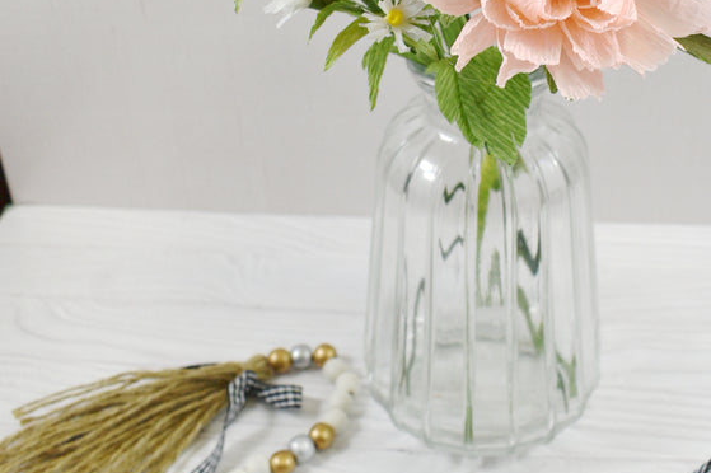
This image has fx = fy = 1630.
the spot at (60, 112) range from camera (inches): 34.9
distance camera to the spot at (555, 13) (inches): 21.1
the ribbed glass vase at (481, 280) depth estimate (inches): 28.5
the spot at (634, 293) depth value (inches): 32.9
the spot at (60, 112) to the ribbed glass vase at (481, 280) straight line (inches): 11.3
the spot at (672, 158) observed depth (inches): 33.8
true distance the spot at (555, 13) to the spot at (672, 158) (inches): 13.4
